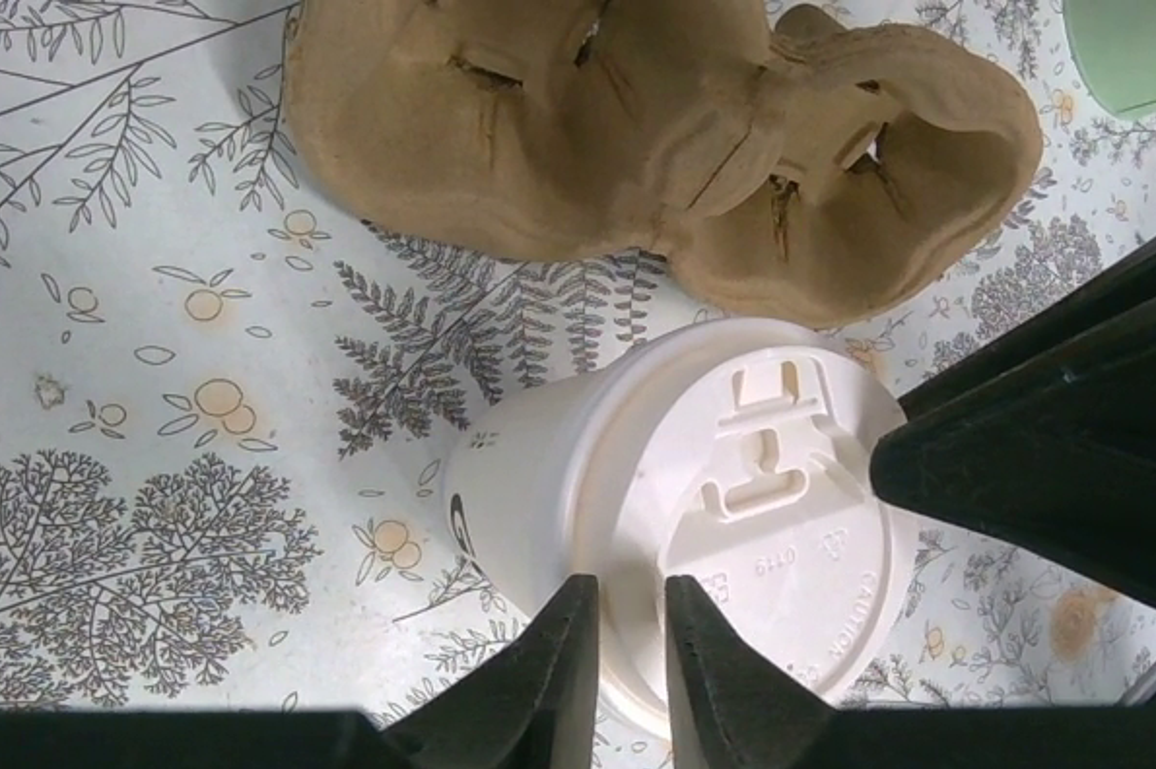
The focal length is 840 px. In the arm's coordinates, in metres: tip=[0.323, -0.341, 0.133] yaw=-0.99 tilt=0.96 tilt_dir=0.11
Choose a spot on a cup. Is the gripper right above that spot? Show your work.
Cup: pixel (663, 467)
Spot straight below the gripper: (629, 578)
Gap right in the image ~ 0.005 m
Gap up in the image ~ 0.021 m
Image right, in the arm's axes = (cos(yaw), sin(yaw)) = (cos(-0.99), sin(-0.99)) = (0.549, -0.836)
Image up, in the arm's axes = (-sin(yaw), cos(yaw)) = (0.836, 0.549)
Move = gap right * image right + gap up * image up = 0.005 * (0.549, -0.836) + 0.021 * (0.836, 0.549) = (0.020, 0.007) m
New position = tip + move = (0.323, -0.341) + (0.020, 0.007) = (0.343, -0.334) m
Length of the move = sqrt(0.020**2 + 0.007**2) = 0.021 m
Lined up (within 0.02 m)? 0.021 >= 0.02, so no
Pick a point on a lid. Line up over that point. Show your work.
Lid: pixel (748, 513)
Spot straight below the gripper: (629, 578)
Gap right in the image ~ 0.026 m
Gap up in the image ~ 0.010 m
Image right, in the arm's axes = (cos(yaw), sin(yaw)) = (cos(-0.99), sin(-0.99)) = (0.549, -0.836)
Image up, in the arm's axes = (-sin(yaw), cos(yaw)) = (0.836, 0.549)
Move = gap right * image right + gap up * image up = 0.026 * (0.549, -0.836) + 0.010 * (0.836, 0.549) = (0.023, -0.016) m
New position = tip + move = (0.323, -0.341) + (0.023, -0.016) = (0.346, -0.357) m
Length of the move = sqrt(0.023**2 + (-0.016)**2) = 0.028 m
Lined up before the move (within 0.02 m)? 0.028 >= 0.02, so no
